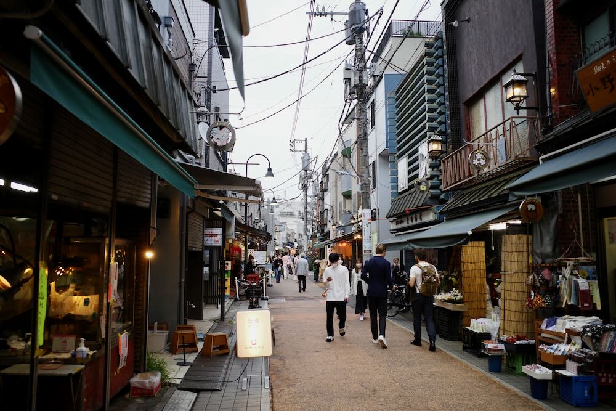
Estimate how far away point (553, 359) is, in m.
6.312
